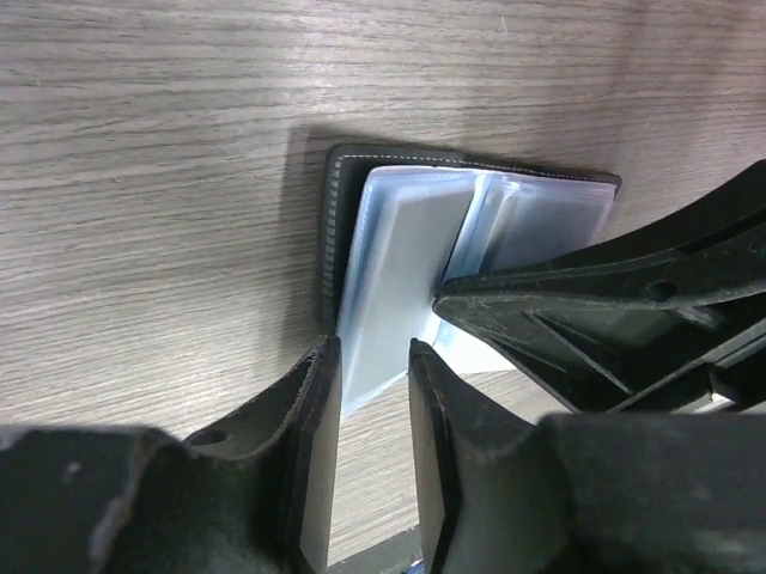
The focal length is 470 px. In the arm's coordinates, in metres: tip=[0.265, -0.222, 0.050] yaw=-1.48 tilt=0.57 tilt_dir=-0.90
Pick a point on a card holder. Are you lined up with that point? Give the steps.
Card holder: pixel (329, 229)
Going straight down, the gripper lands at: (335, 300)
Offset right in the picture ≈ 0.001 m
Offset up in the picture ≈ 0.028 m
Picture right, in the arm's axes = (cos(yaw), sin(yaw)) = (cos(-1.48), sin(-1.48)) = (0.091, -0.996)
Picture up, in the arm's axes = (-sin(yaw), cos(yaw)) = (0.996, 0.091)
Move = offset right × picture right + offset up × picture up = 0.001 × (0.091, -0.996) + 0.028 × (0.996, 0.091) = (0.028, 0.002) m
New position = tip + move = (0.265, -0.222) + (0.028, 0.002) = (0.293, -0.220) m
Distance to move = √(0.028² + 0.002²) = 0.028 m
Lined up (within 0.02 m)? 0.028 ≥ 0.02, so no
